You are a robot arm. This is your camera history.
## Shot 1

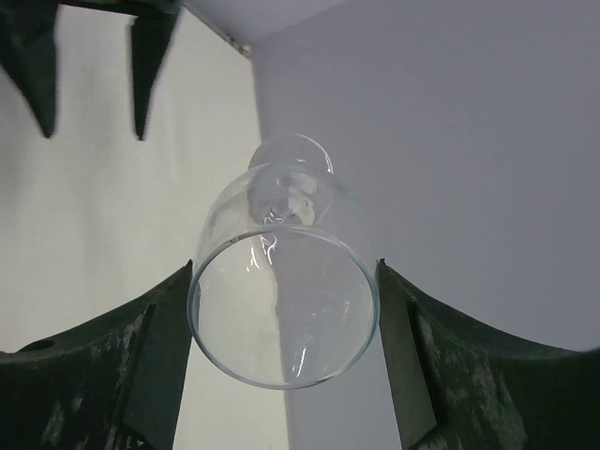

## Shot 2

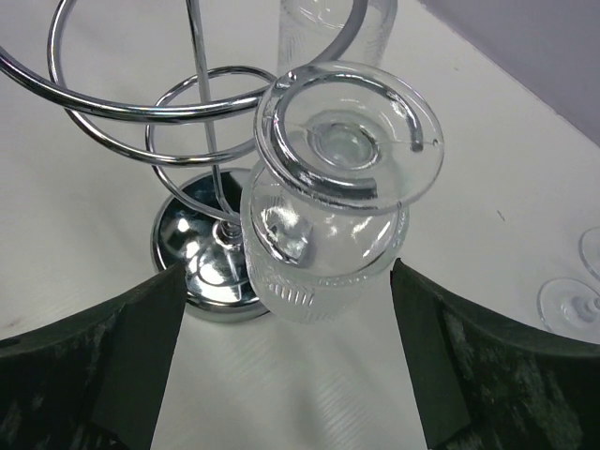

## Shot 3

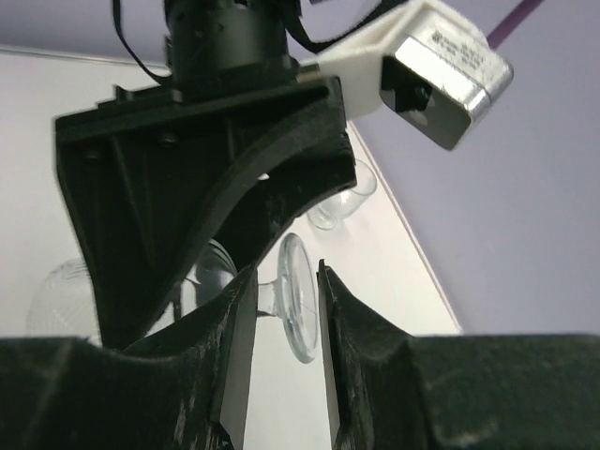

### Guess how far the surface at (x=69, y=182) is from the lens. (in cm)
The depth is 12.2 cm.

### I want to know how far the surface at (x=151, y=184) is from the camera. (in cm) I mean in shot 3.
12.9 cm from the camera.

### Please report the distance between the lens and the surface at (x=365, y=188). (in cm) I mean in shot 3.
Roughly 53.6 cm.

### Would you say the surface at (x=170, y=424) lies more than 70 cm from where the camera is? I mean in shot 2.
no

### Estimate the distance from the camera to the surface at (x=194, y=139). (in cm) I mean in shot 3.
I'd say 13.0 cm.

